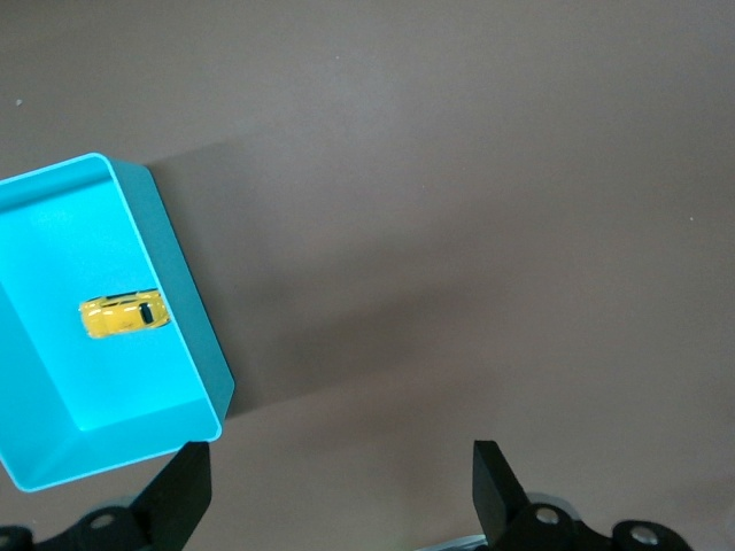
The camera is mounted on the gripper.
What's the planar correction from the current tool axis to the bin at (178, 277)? Go 20.5 cm left and 3.7 cm up.
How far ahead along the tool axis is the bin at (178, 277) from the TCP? Around 33.4 cm forward.
